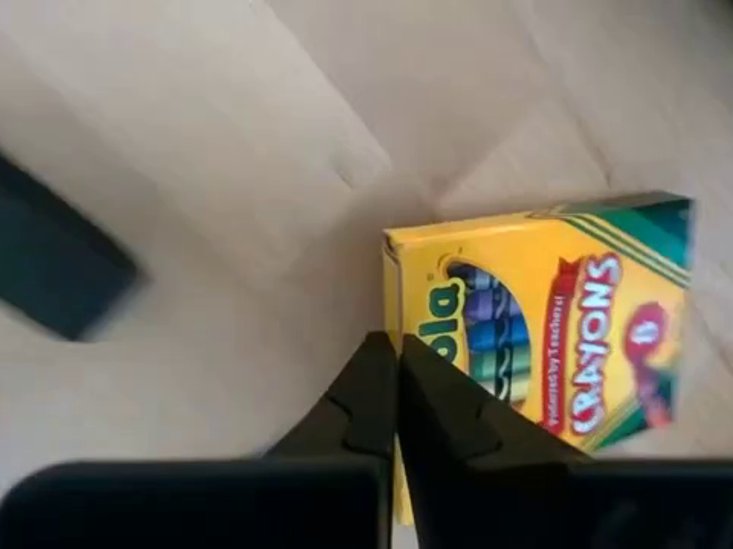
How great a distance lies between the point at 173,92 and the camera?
10.7 cm

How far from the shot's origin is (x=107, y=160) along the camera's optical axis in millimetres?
107

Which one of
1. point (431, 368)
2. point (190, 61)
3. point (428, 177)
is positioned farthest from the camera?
point (428, 177)

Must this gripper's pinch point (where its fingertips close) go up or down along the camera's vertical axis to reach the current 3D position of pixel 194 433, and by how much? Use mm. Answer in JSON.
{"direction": "down", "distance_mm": 23}

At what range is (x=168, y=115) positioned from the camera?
108 millimetres

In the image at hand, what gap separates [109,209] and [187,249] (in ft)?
0.062

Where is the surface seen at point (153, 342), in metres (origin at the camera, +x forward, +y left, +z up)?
(0.118, 0.051, -0.016)

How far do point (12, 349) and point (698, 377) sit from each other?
0.202 metres

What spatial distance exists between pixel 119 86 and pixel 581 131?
0.117 metres

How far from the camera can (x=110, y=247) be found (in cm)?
10.7

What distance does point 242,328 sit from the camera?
0.404 ft

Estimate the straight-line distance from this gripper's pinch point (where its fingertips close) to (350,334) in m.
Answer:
0.025

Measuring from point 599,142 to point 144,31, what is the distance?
4.68 inches

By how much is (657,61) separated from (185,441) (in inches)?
6.44

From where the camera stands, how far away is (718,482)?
35mm

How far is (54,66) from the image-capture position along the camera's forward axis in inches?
3.94

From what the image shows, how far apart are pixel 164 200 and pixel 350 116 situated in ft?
0.157

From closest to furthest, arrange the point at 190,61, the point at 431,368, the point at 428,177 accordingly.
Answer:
the point at 431,368 → the point at 190,61 → the point at 428,177

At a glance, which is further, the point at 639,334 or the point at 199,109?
the point at 639,334

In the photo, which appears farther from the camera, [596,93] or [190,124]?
[596,93]

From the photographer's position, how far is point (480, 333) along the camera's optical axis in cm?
12.1

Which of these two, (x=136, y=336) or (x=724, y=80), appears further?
(x=724, y=80)

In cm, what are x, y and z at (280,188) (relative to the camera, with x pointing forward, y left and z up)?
(11.8, 2.1, 2.1)

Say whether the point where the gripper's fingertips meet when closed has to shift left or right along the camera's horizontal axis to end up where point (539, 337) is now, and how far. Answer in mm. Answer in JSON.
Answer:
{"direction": "right", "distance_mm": 37}

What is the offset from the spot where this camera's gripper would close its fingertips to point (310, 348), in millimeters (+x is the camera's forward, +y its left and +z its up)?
(20, 22, -1)

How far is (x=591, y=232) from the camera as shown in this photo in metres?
0.127

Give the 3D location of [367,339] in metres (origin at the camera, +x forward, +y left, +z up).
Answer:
(0.101, 0.000, -0.013)
